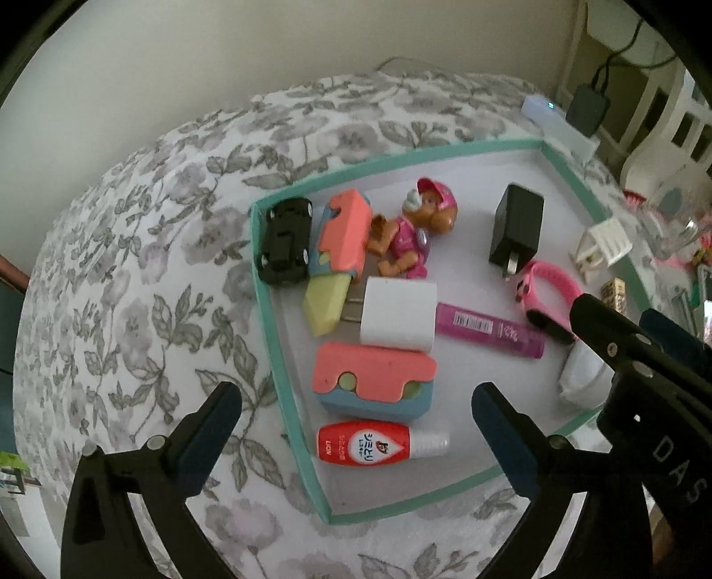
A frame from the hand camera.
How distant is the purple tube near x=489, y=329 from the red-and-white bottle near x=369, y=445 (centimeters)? My estimate is 10.1 cm.
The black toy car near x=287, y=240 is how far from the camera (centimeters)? That's 18.1 cm.
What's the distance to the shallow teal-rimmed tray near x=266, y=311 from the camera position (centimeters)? It's roughly 16.9 cm from the lens.
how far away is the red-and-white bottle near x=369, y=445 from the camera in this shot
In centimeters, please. Estimated at 13.7 cm.
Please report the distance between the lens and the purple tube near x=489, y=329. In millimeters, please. Close to 158 mm.
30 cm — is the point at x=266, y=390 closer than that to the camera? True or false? True
